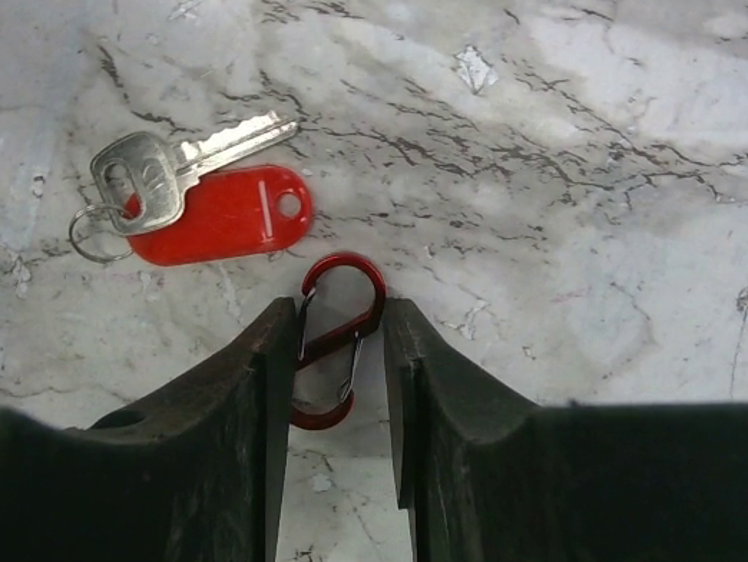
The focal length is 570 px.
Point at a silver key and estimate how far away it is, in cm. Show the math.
Location: (161, 171)
Edges: (105, 201), (276, 115)
Apparent span = √((276 − 105)² + (201 − 115)²) = 191 px
Physical span ≈ 4.9 cm
Distance = focal length × physical span ÷ apparent span = 570 × 4.9 ÷ 191 = 14.6 cm
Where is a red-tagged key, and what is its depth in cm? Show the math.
Location: (247, 211)
Edges: (213, 173), (225, 257)
Apparent span = √((225 − 213)² + (257 − 173)²) = 85 px
Physical span ≈ 2.2 cm
Distance = focal length × physical span ÷ apparent span = 570 × 2.2 ÷ 85 = 14.8 cm
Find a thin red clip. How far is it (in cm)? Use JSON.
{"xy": [361, 326], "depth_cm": 15.2}
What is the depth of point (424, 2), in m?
0.136
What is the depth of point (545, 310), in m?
0.155
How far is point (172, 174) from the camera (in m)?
0.142
